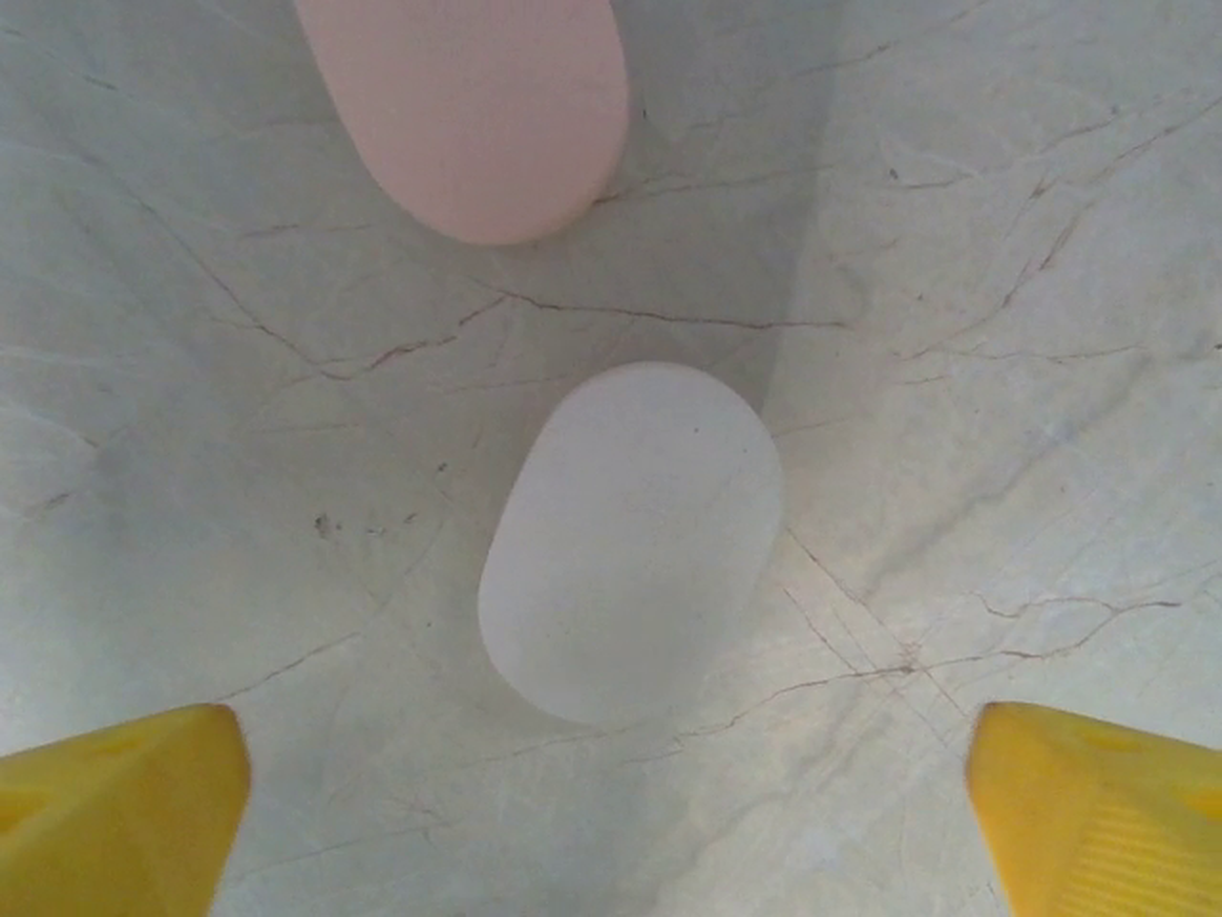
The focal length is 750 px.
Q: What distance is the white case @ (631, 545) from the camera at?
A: About 0.129 meters.
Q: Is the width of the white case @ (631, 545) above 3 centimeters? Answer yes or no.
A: Yes.
